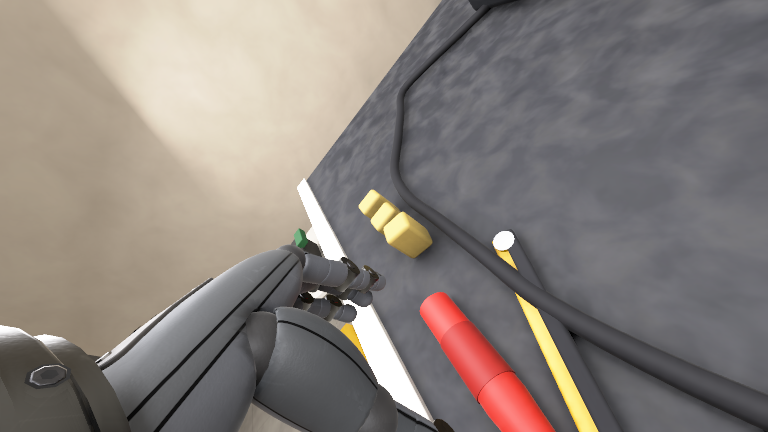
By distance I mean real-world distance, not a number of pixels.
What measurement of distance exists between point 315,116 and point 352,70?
40.9 centimetres

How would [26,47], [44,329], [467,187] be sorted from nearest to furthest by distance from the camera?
[467,187] < [26,47] < [44,329]

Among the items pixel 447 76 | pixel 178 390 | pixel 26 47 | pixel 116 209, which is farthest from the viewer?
pixel 116 209

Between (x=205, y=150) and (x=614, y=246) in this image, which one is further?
(x=205, y=150)

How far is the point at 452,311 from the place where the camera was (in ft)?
0.848

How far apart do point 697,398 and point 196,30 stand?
2.192m

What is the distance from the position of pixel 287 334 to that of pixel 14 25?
91.28 inches

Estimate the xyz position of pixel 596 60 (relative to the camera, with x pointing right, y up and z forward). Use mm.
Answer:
(228, 167, 305)

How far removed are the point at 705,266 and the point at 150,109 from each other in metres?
2.235

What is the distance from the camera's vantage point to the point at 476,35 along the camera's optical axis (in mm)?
519

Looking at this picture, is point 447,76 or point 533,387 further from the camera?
point 447,76

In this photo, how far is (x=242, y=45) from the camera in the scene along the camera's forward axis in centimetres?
169.3

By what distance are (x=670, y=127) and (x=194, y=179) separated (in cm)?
222.6

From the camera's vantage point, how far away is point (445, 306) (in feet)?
0.867

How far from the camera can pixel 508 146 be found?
33.3 cm

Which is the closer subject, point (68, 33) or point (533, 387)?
point (533, 387)

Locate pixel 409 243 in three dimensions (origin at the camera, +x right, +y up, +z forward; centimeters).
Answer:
(2.9, -3.2, 32.8)

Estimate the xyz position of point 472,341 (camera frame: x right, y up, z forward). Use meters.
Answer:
(0.071, -0.101, 0.229)

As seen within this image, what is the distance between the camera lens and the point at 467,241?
0.943 feet

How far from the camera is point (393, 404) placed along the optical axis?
84mm

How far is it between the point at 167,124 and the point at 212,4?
28.51 inches

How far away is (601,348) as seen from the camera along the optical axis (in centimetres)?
18.2

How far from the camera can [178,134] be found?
174.9 cm
